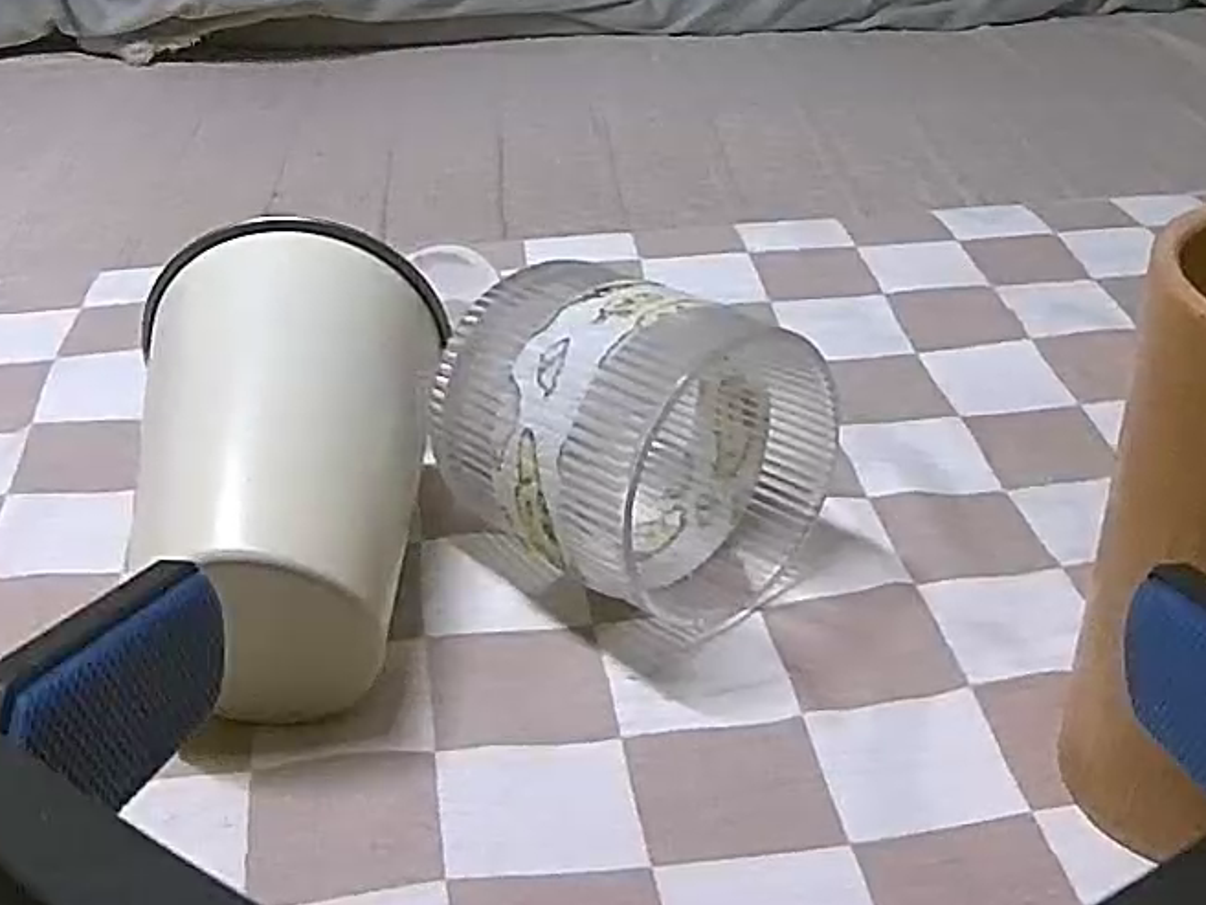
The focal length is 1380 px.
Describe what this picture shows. A cream cup with a dark rim and a clear ribbed container lie on a brown-and-white cloth, with a tan cylindrical container at the right and blue-padded gripper fingers at the edges.
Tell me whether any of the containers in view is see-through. Yes, one of the containers is see-through.
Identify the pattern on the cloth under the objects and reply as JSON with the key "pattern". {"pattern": "checkered"}
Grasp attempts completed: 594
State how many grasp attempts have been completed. 594 grasp attempts
What's the grasp width for the cream cup near (279, 469)? [mm] Digits only. 66
What's the depth of the cream cup near (279, 469) in this frame? [mm] Digits only. 287
